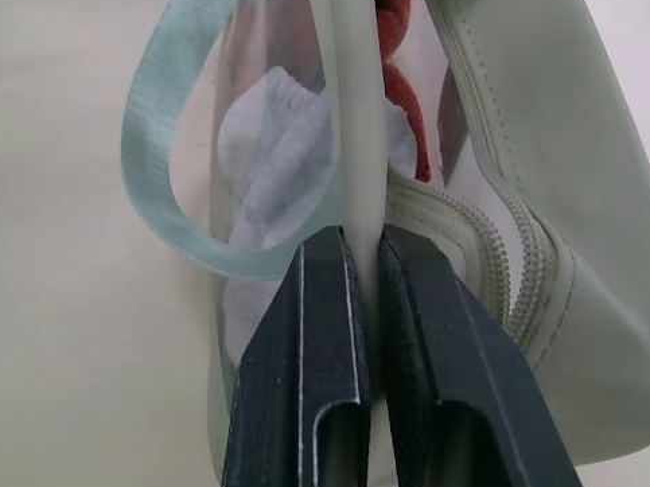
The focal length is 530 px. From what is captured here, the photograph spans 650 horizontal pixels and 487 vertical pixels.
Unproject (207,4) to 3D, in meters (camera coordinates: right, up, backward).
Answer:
(-0.035, 0.071, -0.153)

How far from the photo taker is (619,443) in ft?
0.34

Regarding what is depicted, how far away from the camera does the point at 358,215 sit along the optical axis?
3.43 inches

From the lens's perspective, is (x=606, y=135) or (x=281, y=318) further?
(x=606, y=135)

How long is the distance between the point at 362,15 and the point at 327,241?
0.04m

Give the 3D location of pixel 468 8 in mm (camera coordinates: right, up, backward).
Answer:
(37, 61, -135)

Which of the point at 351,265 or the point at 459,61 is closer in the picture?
the point at 351,265

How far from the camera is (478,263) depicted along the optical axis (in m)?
0.10

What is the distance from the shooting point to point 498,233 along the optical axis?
0.10 m

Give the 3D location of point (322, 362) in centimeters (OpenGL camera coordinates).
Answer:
(0.0, -1.4, -6.3)

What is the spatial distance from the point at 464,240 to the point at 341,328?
0.04 m

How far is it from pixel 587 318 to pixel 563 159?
0.04 metres

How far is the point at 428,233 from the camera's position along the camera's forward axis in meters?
0.10

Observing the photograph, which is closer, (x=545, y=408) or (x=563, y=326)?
(x=545, y=408)

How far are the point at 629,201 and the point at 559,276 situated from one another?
0.107 ft

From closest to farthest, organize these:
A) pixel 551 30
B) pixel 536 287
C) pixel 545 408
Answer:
pixel 545 408, pixel 536 287, pixel 551 30

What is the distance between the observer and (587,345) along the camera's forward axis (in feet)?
0.31

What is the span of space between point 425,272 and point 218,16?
11.8cm

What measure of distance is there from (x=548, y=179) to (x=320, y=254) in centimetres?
6.5

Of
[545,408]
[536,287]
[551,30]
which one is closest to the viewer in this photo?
[545,408]

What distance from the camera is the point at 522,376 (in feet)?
0.21

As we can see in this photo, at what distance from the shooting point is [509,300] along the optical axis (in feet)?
0.31

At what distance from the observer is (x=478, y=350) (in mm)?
64
